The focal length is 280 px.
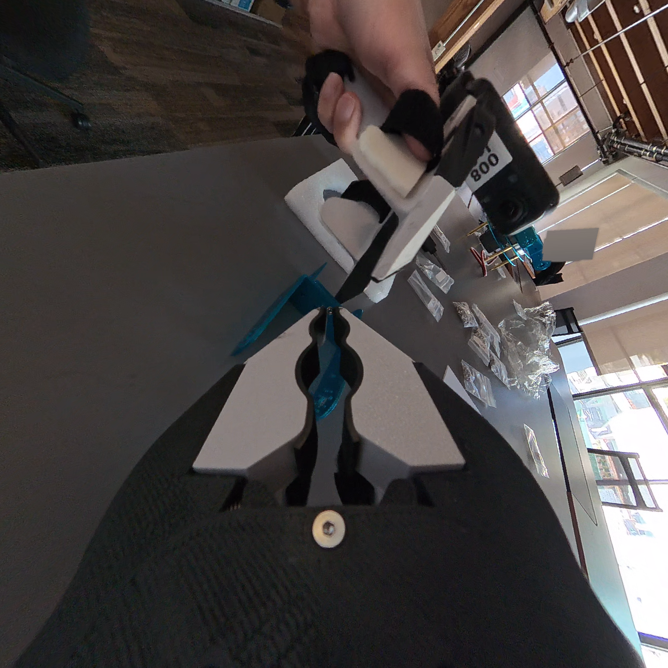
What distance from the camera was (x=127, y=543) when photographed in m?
0.05

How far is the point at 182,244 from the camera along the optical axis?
149 millimetres

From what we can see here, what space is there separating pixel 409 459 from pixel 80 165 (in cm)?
18.3

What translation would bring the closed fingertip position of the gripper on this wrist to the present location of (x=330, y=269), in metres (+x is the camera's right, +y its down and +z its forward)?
(-0.001, -0.040, 0.076)

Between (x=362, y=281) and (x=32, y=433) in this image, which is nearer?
(x=32, y=433)

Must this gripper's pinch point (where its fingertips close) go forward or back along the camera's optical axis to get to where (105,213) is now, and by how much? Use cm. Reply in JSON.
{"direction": "back", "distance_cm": 2.4}

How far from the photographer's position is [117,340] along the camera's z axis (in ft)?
0.37

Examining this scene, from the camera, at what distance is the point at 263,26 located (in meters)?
2.87

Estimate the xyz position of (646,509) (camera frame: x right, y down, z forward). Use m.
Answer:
(2.030, 1.136, 1.818)

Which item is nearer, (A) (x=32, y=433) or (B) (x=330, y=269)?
(A) (x=32, y=433)

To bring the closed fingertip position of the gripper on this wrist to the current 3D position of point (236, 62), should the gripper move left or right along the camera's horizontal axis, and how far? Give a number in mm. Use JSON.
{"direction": "left", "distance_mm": 795}

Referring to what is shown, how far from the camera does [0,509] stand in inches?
3.14

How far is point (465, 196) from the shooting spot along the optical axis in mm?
712

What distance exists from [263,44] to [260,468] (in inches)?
156.43

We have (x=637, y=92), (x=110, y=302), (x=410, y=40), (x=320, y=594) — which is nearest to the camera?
(x=320, y=594)

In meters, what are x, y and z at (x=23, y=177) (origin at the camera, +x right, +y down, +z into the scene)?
(-0.125, -0.063, 0.113)

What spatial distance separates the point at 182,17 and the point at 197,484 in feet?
10.62

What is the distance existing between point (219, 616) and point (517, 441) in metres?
0.42

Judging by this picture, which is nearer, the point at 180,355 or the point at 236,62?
the point at 180,355

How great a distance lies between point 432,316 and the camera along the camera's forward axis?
0.33 meters

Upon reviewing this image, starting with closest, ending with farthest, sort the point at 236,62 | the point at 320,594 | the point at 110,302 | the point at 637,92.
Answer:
1. the point at 320,594
2. the point at 110,302
3. the point at 236,62
4. the point at 637,92

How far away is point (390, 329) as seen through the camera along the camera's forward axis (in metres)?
0.26

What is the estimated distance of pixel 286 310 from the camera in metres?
0.18

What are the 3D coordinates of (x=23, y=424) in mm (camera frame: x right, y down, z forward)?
(-98, 29, 88)

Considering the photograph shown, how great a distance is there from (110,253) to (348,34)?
180 mm

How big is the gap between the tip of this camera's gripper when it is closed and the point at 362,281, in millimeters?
54

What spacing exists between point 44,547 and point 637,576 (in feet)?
13.01
